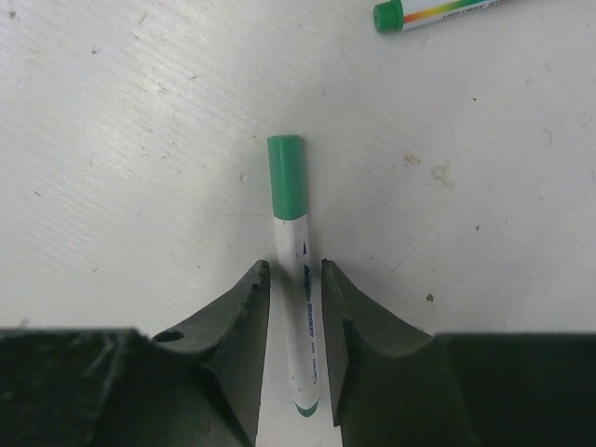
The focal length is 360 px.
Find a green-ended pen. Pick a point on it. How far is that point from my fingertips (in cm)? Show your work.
Where the fingertips would meet: pixel (295, 269), depth ≈ 14.9 cm
Green-ended pen: pixel (286, 148), depth ≈ 12.9 cm
Forward = object depth − fingertip depth = 12.9 − 14.9 = -2.0 cm
Right of the fingertips ≈ -0.3 cm
Down from the fingertips ≈ -4.5 cm
Distance = √(forward² + right² + down²) = √((-2.0)² + (-0.3)² + (-4.5)²) = 4.9 cm
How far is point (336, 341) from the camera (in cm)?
9.3
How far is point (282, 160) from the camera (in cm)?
13.1
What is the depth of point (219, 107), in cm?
13.4
